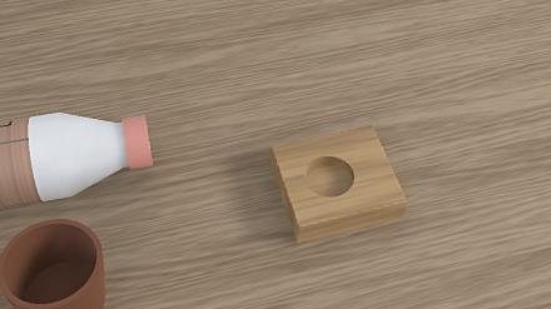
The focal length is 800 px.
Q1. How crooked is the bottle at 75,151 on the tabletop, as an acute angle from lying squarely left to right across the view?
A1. 13 deg

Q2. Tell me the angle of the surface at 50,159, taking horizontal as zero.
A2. 43 deg

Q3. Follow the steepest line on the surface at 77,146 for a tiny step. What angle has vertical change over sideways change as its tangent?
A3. 37 deg

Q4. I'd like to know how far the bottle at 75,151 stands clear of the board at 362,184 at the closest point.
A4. 3 inches

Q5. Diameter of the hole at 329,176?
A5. 1 inch

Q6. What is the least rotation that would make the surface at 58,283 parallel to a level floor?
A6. 0 deg

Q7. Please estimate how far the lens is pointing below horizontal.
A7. 52 deg

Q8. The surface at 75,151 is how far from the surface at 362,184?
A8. 6 inches

